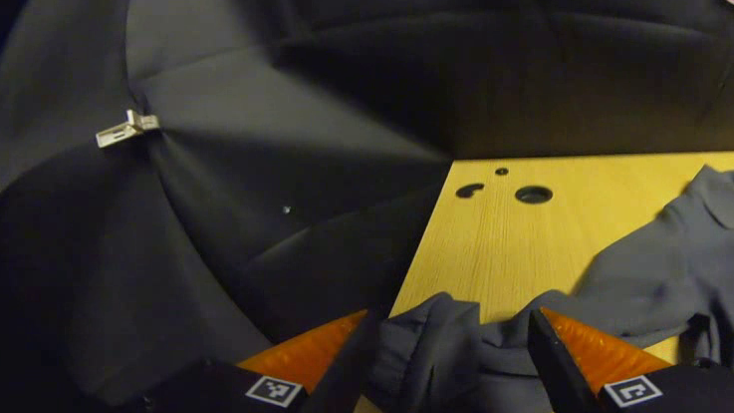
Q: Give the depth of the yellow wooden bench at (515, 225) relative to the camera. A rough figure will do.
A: It's 38 centimetres away.
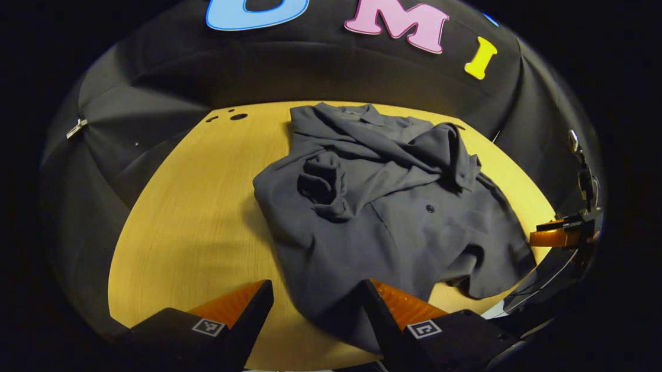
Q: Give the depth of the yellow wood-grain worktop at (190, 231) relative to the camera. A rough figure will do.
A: It's 19 centimetres away.
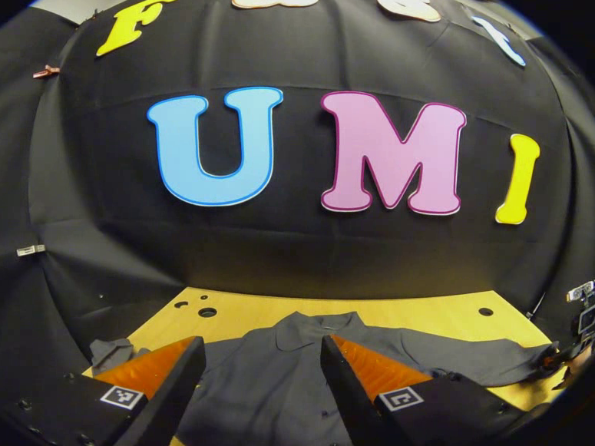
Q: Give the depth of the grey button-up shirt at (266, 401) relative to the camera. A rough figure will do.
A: It's 32 centimetres away.
